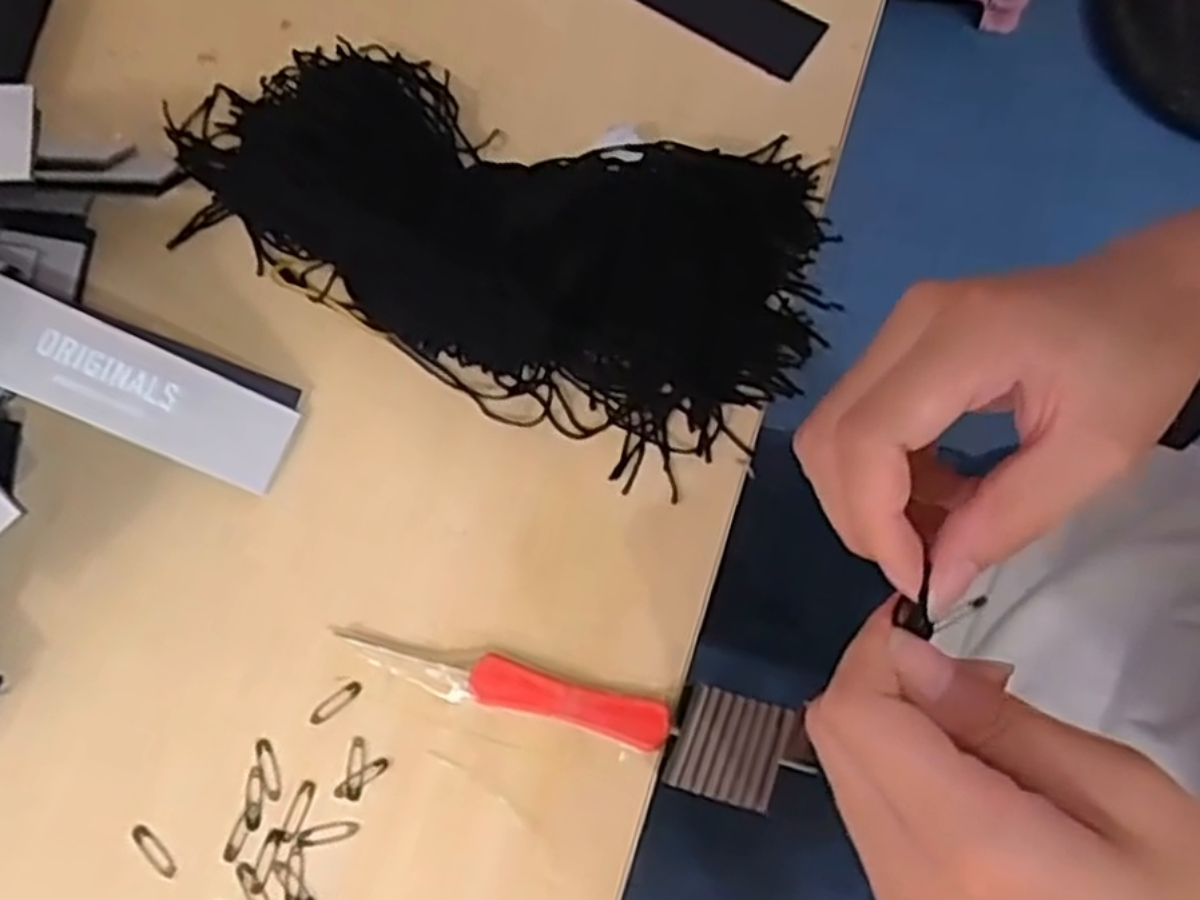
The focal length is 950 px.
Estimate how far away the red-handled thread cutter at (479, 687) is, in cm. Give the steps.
Opposite edges: (333, 633), (670, 721)
True size parallel to the image plane ≈ 11.3 cm
Size in pixels = √((670 − 333)² + (721 − 633)²) = 348 px
Distance from the camera = focal length × true size ÷ size in pixels = 950 × 11.3 ÷ 348 = 30.8 cm
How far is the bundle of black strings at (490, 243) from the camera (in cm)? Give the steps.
Opposite edges: (177, 161), (834, 309)
True size parallel to the image plane ≈ 24.1 cm
Size in pixels = √((834 − 177)² + (309 − 161)²) = 673 px
Distance from the camera = focal length × true size ÷ size in pixels = 950 × 24.1 ÷ 673 = 34.0 cm
